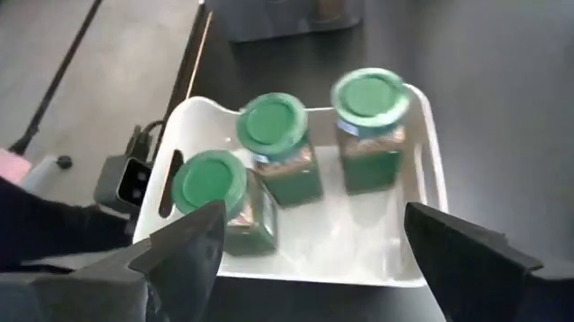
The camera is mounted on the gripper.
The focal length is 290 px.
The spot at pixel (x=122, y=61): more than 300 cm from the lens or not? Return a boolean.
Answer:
False
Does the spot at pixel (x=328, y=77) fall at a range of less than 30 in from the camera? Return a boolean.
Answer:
True
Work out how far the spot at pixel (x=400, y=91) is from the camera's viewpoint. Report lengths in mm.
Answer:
About 176 mm
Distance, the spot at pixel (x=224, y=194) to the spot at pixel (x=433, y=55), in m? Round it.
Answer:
About 0.29 m
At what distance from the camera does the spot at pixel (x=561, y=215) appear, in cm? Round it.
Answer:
About 23 cm
